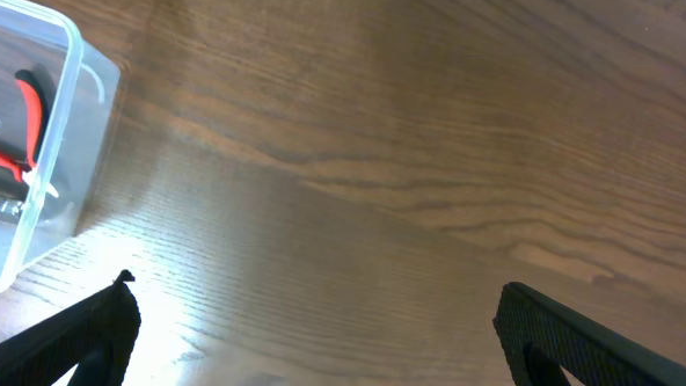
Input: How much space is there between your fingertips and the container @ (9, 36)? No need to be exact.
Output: 37 cm
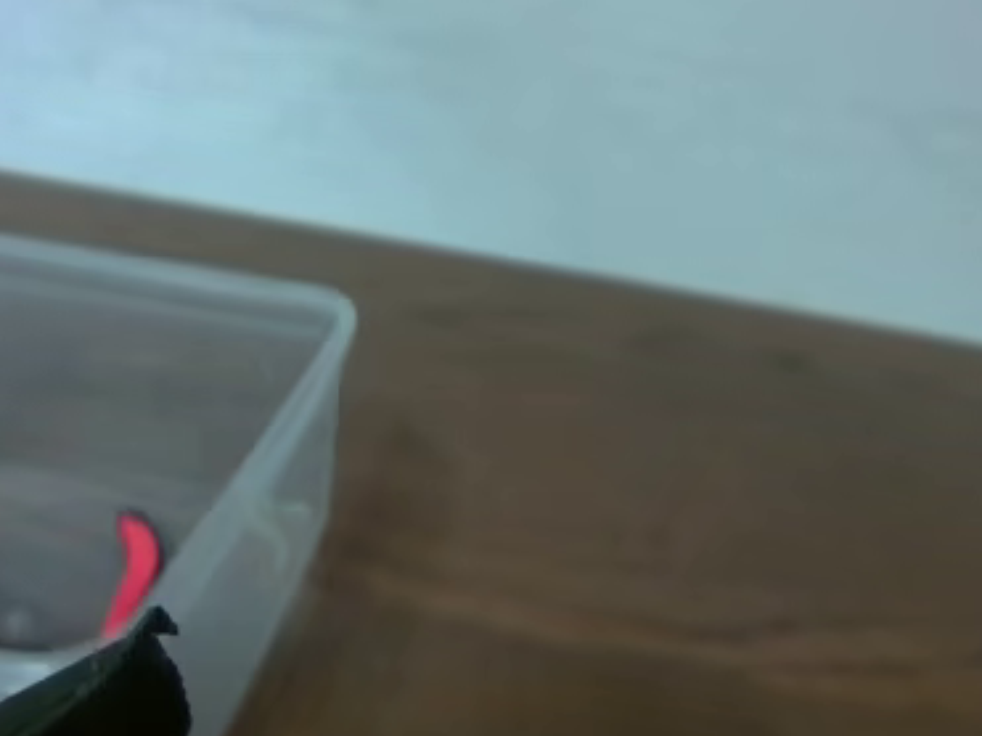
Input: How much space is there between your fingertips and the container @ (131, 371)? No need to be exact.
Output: 30 cm
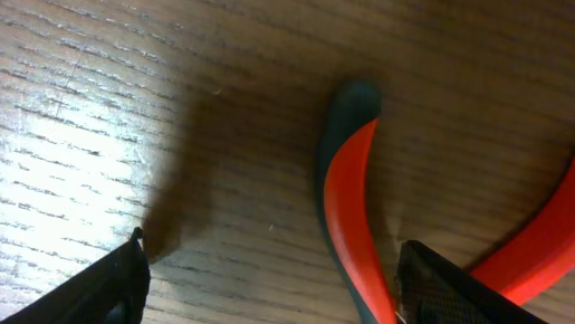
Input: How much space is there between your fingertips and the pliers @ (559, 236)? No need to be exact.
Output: 8 cm
